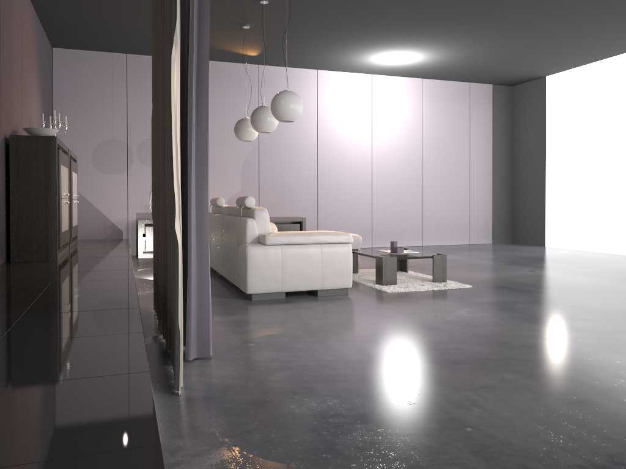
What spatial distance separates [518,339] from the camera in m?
3.15

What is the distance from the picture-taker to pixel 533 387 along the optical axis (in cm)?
234

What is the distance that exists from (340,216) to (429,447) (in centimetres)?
743

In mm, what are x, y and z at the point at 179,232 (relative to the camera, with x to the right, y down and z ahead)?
(-552, 104, 2240)

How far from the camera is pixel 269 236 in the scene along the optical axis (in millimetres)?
4421

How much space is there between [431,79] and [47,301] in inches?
325

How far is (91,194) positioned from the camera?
787cm

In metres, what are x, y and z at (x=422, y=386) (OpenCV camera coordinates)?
(0.48, 0.78, 2.36)

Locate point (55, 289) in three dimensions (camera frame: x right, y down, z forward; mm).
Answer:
(-1485, 474, 3127)

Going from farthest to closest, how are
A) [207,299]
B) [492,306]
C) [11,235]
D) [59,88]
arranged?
[59,88] > [11,235] > [492,306] > [207,299]

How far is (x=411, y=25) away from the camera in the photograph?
6742 millimetres

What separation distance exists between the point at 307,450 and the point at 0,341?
1180mm

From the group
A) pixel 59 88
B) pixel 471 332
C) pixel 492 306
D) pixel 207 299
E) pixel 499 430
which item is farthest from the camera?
pixel 59 88

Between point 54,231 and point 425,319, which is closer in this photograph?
point 425,319

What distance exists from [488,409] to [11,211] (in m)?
4.12

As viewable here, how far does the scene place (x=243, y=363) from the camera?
2.69m

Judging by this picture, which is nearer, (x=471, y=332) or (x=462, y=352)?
(x=462, y=352)

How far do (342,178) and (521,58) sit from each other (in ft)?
11.0

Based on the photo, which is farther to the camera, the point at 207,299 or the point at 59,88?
the point at 59,88

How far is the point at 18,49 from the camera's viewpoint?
516cm

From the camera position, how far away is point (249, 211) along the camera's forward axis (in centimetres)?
478

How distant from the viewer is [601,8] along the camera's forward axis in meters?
6.16

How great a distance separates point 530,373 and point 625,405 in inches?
17.9
